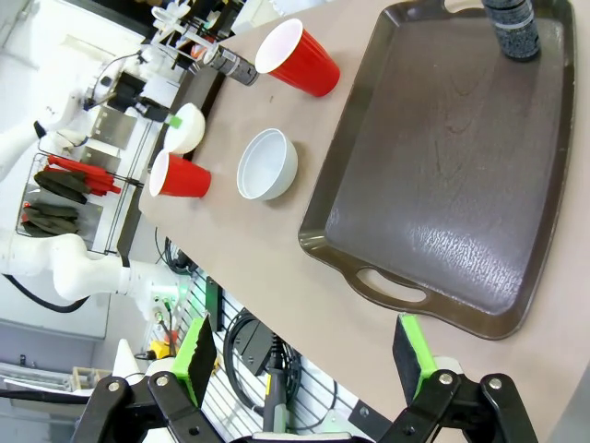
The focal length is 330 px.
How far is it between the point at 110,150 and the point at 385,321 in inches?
157.22

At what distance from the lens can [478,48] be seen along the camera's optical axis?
1.049 feet

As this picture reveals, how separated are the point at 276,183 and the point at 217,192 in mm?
244

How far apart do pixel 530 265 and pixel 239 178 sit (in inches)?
16.70

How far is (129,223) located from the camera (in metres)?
3.84

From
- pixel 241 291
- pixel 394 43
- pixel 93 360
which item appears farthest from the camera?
pixel 93 360

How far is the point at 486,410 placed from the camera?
80 mm

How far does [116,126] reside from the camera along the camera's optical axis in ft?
11.10

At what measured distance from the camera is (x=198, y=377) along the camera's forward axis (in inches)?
4.42

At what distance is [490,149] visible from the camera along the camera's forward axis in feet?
0.97

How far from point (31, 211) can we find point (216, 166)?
3498 mm

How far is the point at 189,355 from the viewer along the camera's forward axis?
0.363 feet

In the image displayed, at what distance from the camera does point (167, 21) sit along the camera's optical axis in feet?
7.48

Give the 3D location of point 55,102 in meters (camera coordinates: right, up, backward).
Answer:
(-0.487, 0.251, -0.509)

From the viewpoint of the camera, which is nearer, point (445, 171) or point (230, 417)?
point (445, 171)

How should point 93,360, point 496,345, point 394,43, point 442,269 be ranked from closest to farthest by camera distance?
point 496,345 → point 442,269 → point 394,43 → point 93,360

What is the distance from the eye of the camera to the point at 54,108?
512 millimetres

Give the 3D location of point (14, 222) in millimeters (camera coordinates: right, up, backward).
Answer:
(-3220, 66, -2798)

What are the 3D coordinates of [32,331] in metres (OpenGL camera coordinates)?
(-3.562, -1.375, -3.303)

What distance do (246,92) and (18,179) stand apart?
11.902ft

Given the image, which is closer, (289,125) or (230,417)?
(289,125)

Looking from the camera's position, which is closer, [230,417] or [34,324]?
[230,417]

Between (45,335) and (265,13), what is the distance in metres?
4.59
